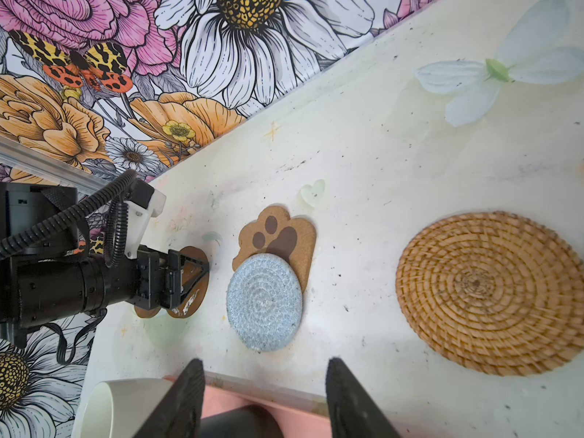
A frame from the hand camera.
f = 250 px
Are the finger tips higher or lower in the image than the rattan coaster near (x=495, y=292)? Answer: lower
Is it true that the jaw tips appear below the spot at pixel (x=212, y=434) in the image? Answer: no
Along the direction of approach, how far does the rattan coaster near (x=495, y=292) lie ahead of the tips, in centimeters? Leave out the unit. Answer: 7.4
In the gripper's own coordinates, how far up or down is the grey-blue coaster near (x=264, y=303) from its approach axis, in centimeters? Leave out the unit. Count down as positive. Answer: 10.9
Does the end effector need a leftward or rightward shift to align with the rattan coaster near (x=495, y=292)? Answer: right
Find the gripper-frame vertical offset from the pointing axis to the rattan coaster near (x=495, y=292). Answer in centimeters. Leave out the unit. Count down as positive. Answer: 2.6
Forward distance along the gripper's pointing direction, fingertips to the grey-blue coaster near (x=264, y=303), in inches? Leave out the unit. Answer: 6.2
